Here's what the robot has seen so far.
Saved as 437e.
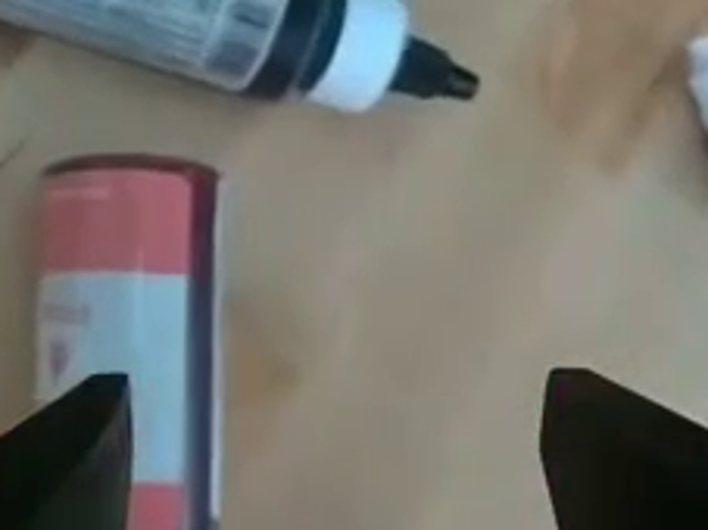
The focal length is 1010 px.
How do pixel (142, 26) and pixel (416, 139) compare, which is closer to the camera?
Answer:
Pixel (142, 26).
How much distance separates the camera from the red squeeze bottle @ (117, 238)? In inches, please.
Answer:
7.0 in.
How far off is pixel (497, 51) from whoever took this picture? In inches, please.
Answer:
10.3 in.
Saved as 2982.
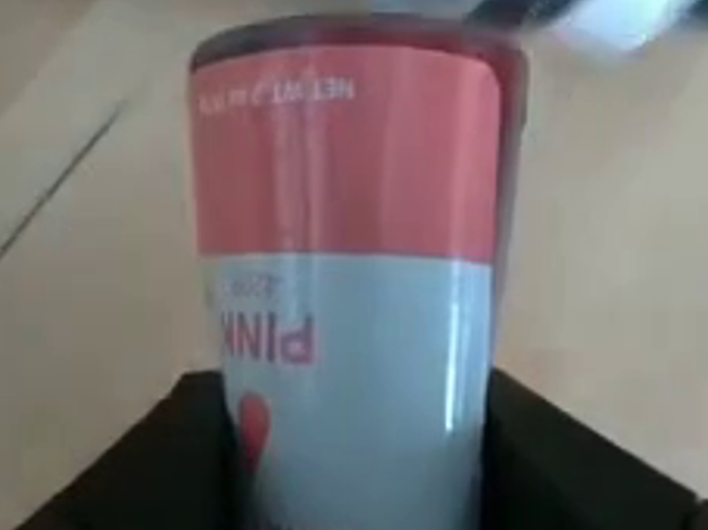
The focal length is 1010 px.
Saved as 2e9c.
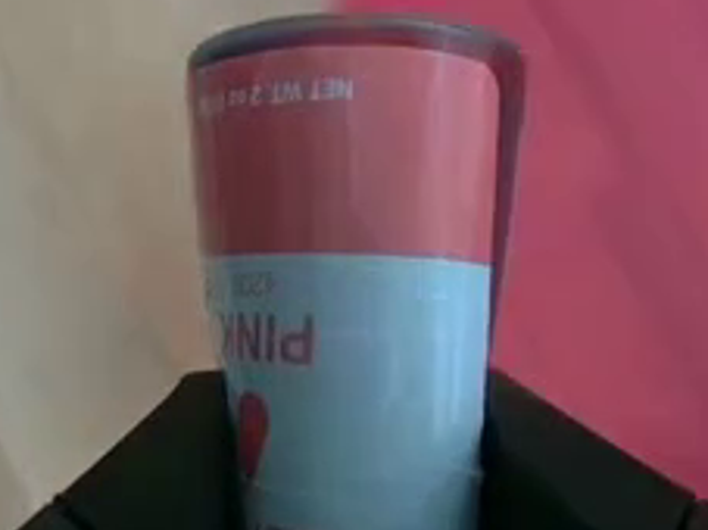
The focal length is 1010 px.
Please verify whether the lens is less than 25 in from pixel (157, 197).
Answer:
Yes.
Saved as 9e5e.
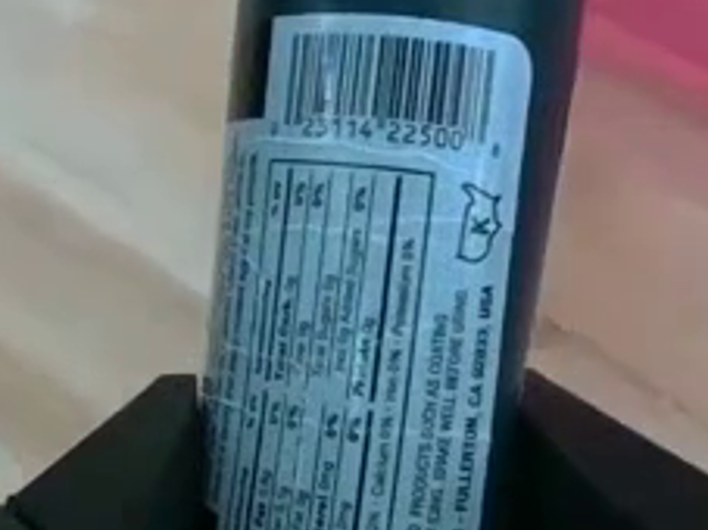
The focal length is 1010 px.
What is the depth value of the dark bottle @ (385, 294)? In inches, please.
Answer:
3.3 in.
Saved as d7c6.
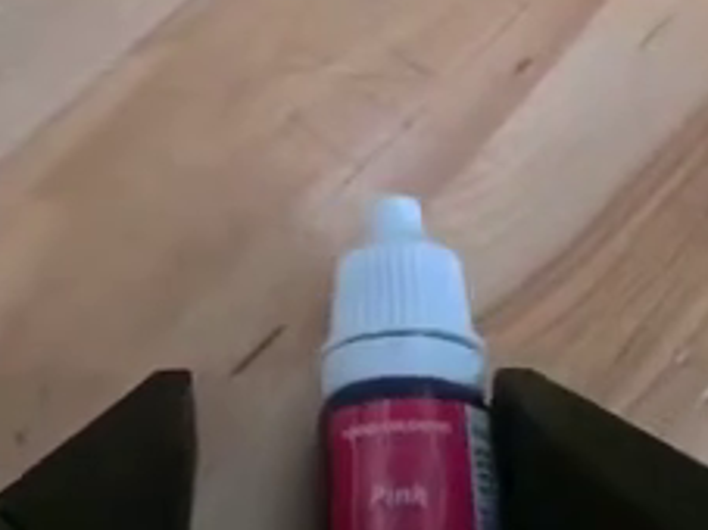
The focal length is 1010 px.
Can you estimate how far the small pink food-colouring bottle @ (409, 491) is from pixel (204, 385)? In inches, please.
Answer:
1.1 in.
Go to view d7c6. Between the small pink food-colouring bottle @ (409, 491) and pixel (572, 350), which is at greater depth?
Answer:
Pixel (572, 350).
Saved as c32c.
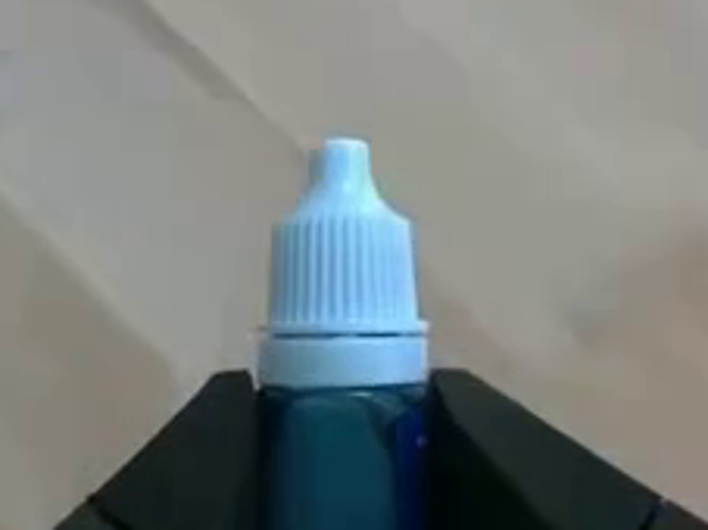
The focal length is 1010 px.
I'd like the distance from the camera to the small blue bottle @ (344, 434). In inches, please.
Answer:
3.8 in.
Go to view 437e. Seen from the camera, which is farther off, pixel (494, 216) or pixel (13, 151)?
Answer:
Pixel (494, 216).
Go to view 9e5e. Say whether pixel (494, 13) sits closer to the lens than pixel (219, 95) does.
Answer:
Yes.
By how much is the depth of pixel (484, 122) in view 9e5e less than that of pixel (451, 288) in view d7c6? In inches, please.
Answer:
1.0 in.
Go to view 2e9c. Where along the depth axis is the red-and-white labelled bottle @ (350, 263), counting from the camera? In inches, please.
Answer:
3.4 in.
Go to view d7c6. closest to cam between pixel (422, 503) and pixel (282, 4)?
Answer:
Pixel (422, 503).
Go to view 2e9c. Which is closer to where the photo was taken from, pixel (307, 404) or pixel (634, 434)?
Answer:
Pixel (307, 404).
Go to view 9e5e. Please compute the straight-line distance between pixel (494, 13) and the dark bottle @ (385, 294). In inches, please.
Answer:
1.0 in.
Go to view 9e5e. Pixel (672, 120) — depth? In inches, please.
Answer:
10.4 in.
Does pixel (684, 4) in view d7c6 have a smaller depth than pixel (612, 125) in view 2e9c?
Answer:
Yes.
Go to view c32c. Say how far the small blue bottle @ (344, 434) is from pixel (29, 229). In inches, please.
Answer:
4.4 in.
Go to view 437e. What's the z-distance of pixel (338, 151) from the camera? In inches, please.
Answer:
9.3 in.
